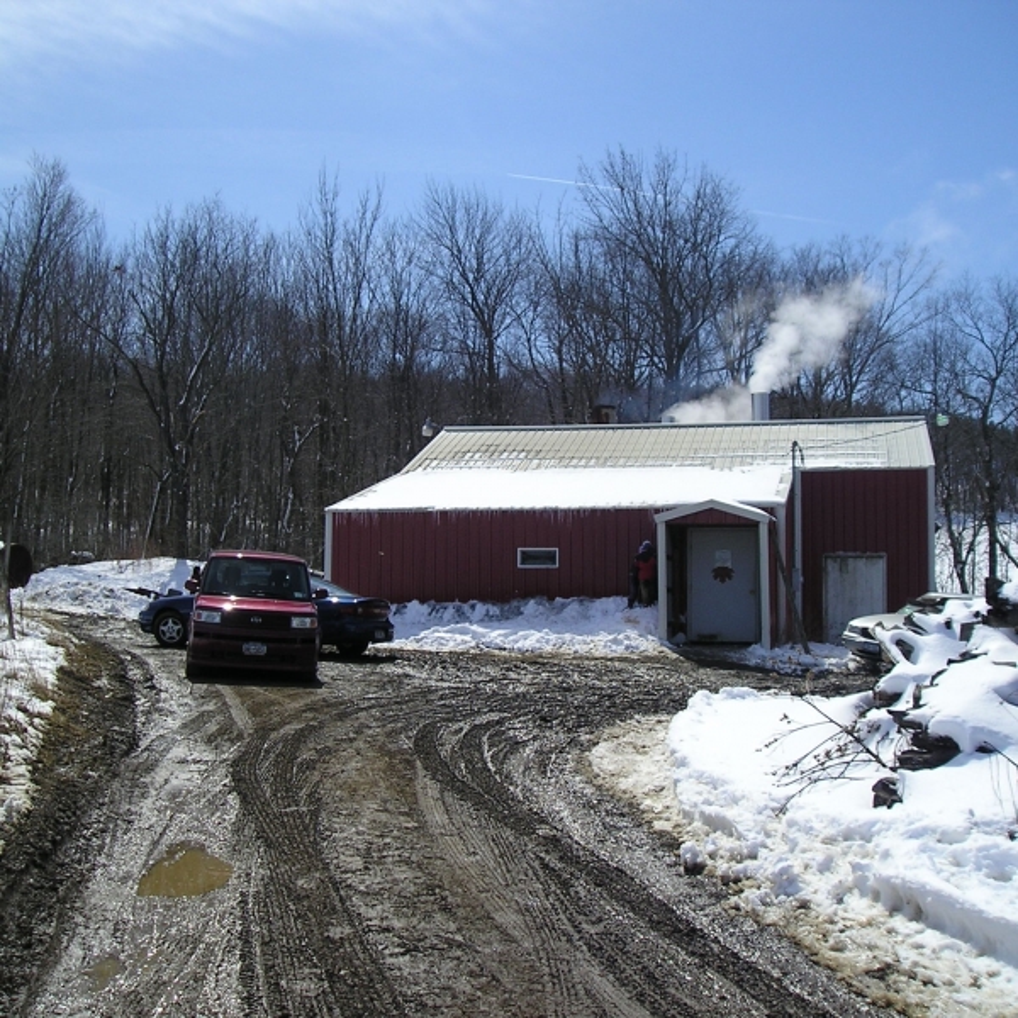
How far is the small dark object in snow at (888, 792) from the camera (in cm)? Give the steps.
Edge pixels: (888, 775), (888, 809)
Physical size ≈ 20.2 cm
Apparent size = 809 − 775 = 34 px
Focal length ≈ 1080 px
Depth = focal length × physical size ÷ apparent size = 1080 × 20.2 ÷ 34 = 641.6 cm
